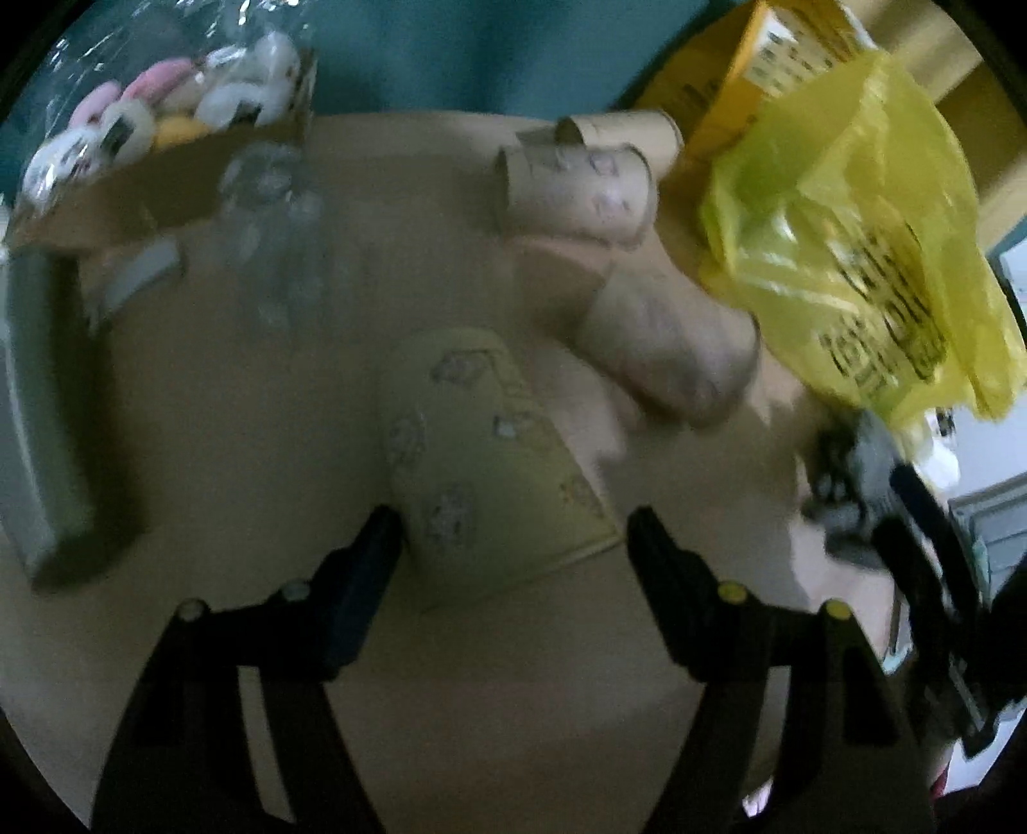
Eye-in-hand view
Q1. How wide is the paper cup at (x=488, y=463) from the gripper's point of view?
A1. around 5.7 centimeters

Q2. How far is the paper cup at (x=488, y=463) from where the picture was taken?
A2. around 11.0 centimeters

